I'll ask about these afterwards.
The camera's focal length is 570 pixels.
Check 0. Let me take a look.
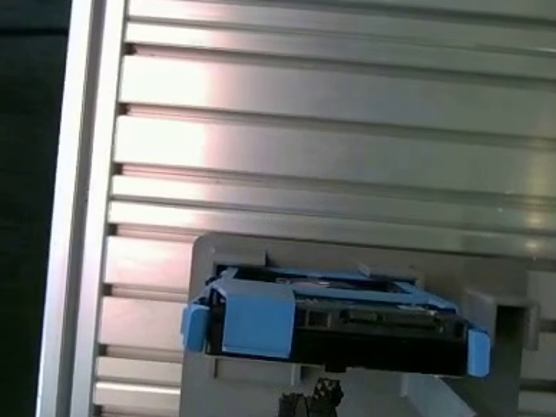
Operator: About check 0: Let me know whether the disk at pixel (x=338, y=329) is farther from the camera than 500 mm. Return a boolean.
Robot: False
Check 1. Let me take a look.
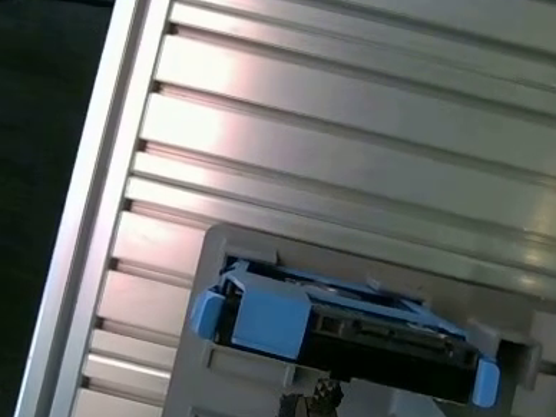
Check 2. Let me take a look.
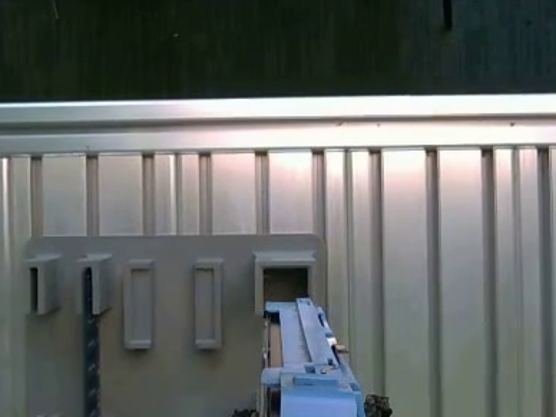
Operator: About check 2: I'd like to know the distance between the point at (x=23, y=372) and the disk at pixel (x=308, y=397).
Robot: 324 mm
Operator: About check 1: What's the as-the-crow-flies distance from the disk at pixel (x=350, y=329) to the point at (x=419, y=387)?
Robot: Roughly 34 mm in a straight line.
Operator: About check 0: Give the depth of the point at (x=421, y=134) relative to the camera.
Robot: I'd say 373 mm.
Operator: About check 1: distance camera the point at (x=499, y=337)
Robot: That's 325 mm.
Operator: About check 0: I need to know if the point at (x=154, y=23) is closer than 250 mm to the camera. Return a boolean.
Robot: False
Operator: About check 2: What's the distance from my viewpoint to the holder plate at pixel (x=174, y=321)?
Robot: 385 mm, roughly.
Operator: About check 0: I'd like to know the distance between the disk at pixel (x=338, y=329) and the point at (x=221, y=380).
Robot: Just about 167 mm.
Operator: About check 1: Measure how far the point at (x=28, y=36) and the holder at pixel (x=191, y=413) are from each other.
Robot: Roughly 1094 mm in a straight line.
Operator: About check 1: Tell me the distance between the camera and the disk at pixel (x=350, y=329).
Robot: Maybe 217 mm.
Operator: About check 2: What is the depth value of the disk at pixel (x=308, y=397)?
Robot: I'd estimate 134 mm.
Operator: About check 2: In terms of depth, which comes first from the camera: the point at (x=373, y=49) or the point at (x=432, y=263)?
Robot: The point at (x=432, y=263).
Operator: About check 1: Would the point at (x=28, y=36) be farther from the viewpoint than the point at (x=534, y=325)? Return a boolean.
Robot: True
